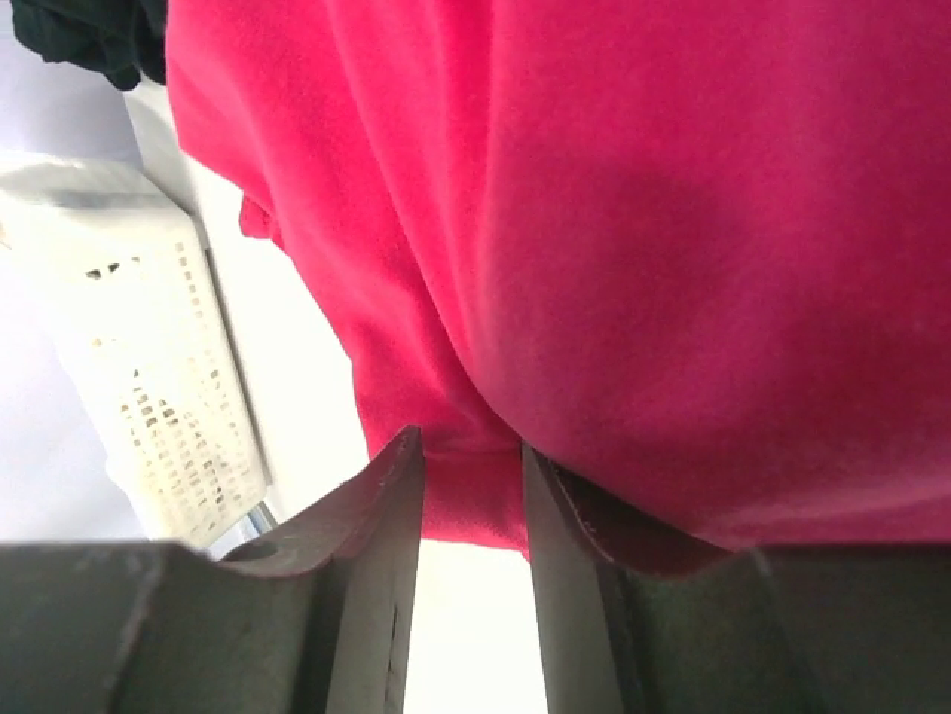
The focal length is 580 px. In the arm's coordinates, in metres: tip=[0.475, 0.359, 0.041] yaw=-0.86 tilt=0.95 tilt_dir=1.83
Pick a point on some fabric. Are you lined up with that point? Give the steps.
Fabric: pixel (632, 238)
Going straight down, the gripper lands at: (471, 433)
Error right in the picture ≈ 0.044 m
Error up in the picture ≈ 0.062 m
Picture right, in the arm's axes = (cos(yaw), sin(yaw)) = (cos(-0.86), sin(-0.86)) = (0.652, -0.758)
Picture up, in the arm's axes = (-sin(yaw), cos(yaw)) = (0.758, 0.652)
Move = error right × picture right + error up × picture up = 0.044 × (0.652, -0.758) + 0.062 × (0.758, 0.652) = (0.076, 0.007) m
Goal = tip + move = (0.475, 0.359) + (0.076, 0.007) = (0.551, 0.366) m
Distance to move = √(0.076² + 0.007²) = 0.076 m
Lined up (within 0.02 m)? 0.076 ≥ 0.02, so no
